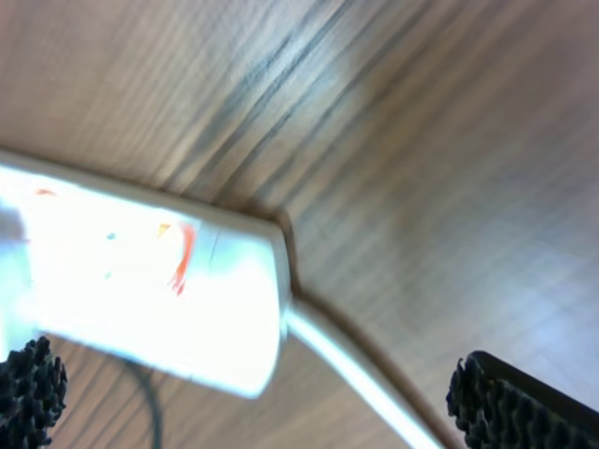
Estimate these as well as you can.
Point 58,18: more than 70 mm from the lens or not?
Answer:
yes
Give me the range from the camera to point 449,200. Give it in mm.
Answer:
about 147 mm
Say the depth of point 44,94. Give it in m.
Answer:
about 0.151 m
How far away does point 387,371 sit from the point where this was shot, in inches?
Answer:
about 7.0 in
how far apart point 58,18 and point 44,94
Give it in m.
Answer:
about 0.029 m
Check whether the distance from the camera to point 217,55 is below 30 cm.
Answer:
yes
